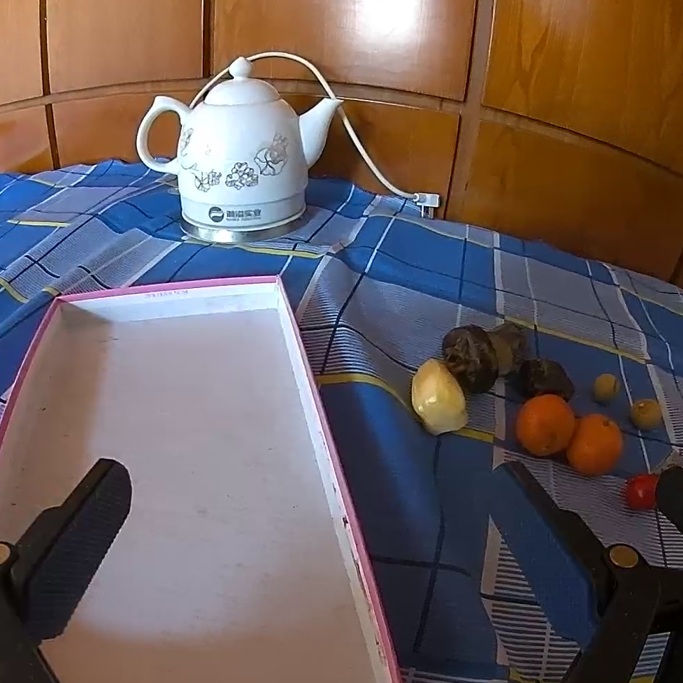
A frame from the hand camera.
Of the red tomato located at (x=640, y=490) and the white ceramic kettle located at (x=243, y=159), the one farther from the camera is the white ceramic kettle.
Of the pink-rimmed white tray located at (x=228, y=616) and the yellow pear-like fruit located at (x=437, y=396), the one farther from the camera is the yellow pear-like fruit.
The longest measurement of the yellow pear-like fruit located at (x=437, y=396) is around 4.7 centimeters.
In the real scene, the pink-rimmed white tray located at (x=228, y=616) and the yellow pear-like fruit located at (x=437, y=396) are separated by 17.5 centimeters, point to point.
